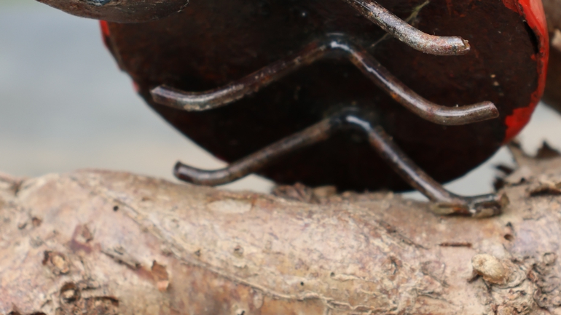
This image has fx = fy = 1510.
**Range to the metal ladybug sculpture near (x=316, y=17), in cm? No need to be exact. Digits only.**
27

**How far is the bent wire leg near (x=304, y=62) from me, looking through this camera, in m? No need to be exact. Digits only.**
0.27

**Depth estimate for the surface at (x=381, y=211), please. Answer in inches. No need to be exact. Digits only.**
11

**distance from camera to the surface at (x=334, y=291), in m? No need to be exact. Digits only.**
0.27

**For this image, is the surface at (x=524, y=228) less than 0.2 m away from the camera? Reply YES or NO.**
NO

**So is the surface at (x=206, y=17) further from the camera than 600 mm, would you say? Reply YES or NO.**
NO

